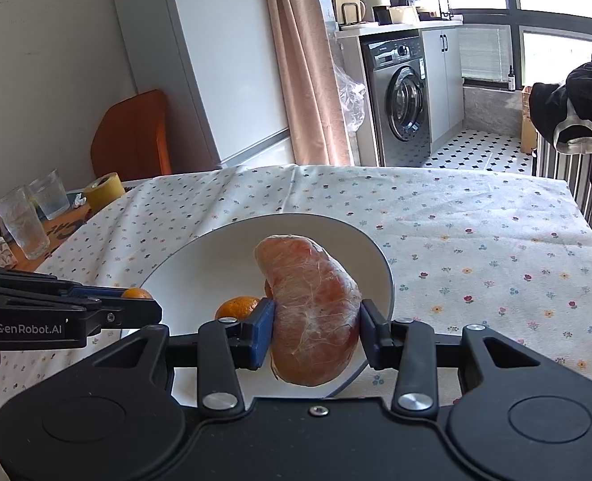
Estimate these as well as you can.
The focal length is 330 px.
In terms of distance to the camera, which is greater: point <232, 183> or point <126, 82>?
Between point <232, 183> and point <126, 82>, the more distant from the lens is point <126, 82>.
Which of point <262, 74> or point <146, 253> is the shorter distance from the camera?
Checking point <262, 74> against point <146, 253>, the one with less depth is point <146, 253>.
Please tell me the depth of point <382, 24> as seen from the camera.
The range from the camera to point <382, 24> is 4.8 feet.
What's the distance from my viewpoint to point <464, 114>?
The range from the camera to point <464, 114> is 7.7 feet.
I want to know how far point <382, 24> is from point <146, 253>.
Point <382, 24> and point <146, 253> sit about 5.6 feet from each other.
